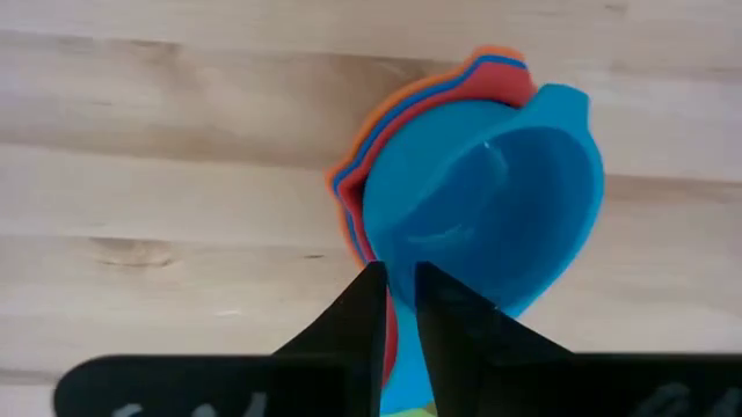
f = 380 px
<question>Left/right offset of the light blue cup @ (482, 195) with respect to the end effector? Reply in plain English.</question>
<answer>Estimate: 0.030 m right.</answer>
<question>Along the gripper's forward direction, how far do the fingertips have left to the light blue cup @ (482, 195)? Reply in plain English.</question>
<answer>That'd be 0.033 m.</answer>
